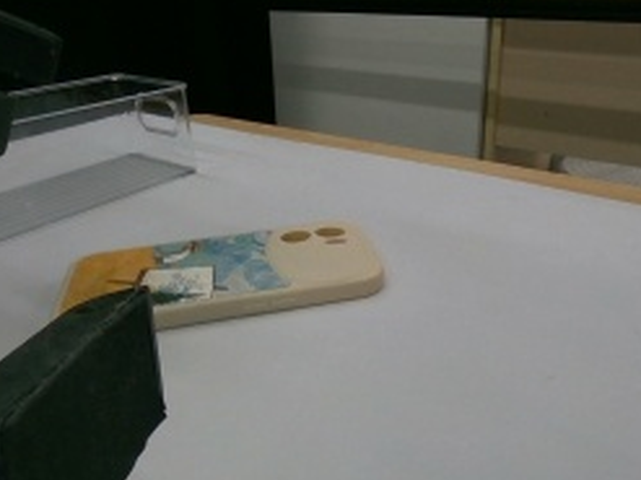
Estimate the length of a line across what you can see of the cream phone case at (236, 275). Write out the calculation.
True size ≈ 16.6 cm
Opposite edges: (59, 301), (375, 256)
Size in the image = √((375 - 59)² + (301 - 256)²) = 319 px
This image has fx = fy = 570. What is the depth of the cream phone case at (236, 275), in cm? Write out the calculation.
Depth = focal length · true size / size in the image = 570 · 16.6 / 319 = 29.7 cm
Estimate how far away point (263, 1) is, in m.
1.413
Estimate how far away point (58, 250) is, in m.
0.358
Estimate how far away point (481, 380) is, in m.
0.240
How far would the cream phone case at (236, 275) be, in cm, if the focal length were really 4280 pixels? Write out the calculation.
Depth = focal length · true size / size in the image = 4280 · 16.6 / 319 = 222.7 cm
